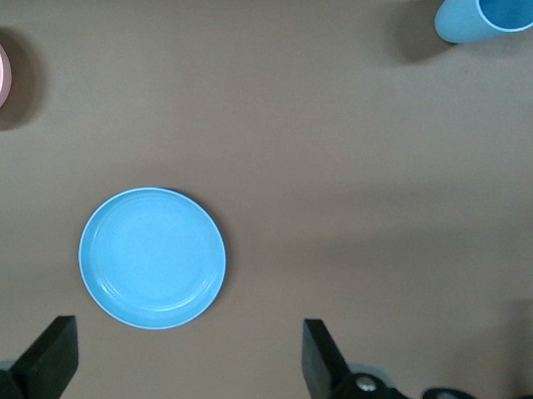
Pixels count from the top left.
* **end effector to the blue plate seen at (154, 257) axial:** 36.8cm
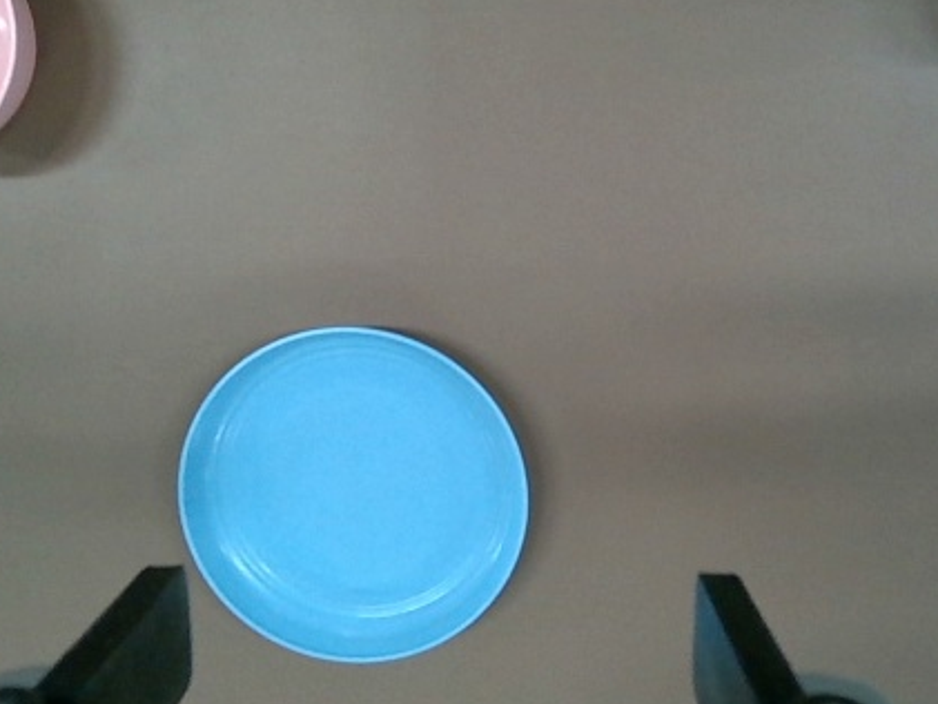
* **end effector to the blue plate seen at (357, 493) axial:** 33.5cm
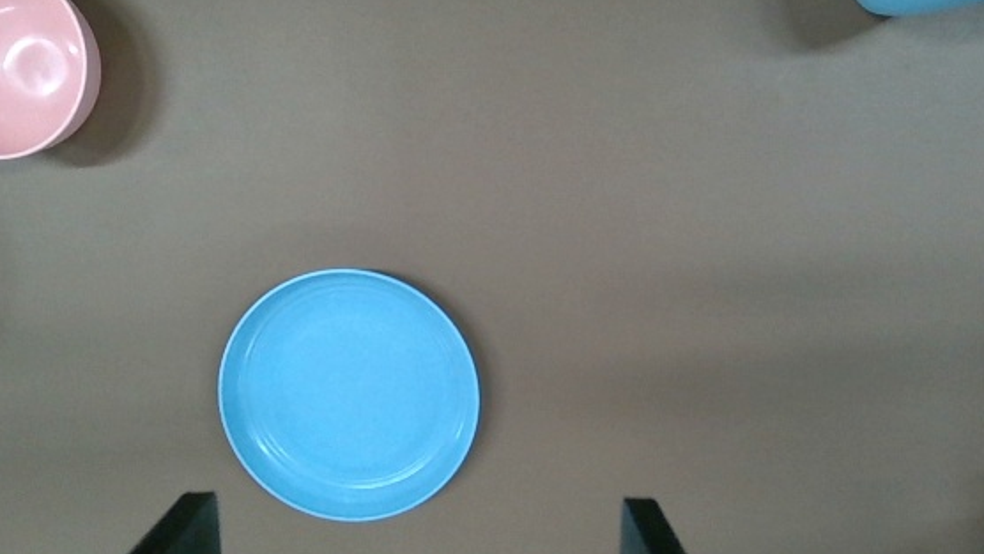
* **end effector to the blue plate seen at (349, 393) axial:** 36.9cm
